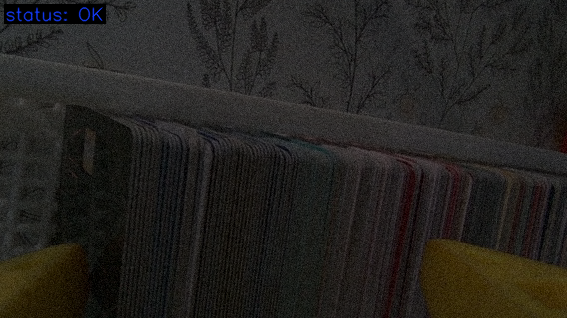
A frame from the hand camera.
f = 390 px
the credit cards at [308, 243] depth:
9.6 centimetres
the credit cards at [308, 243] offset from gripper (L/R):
Right 1.3 centimetres
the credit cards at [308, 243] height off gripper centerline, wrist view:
Up 0.2 centimetres
